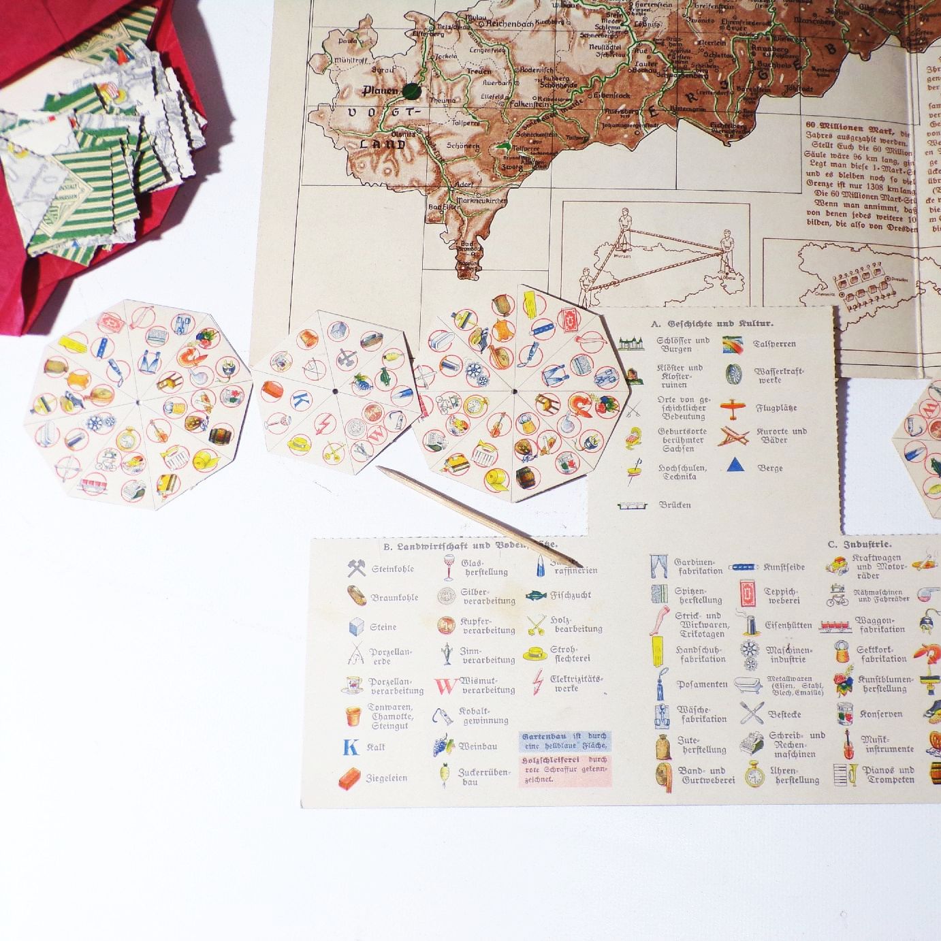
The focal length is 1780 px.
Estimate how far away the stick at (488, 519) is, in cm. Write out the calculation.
Endpoints: (377, 465), (580, 568)
True size ≈ 6.4 cm
Size in pixels = √((580 − 377)² + (568 − 465)²) = 228 px
Depth = focal length × true size ÷ size in pixels = 1780 × 6.4 ÷ 228 = 50.0 cm
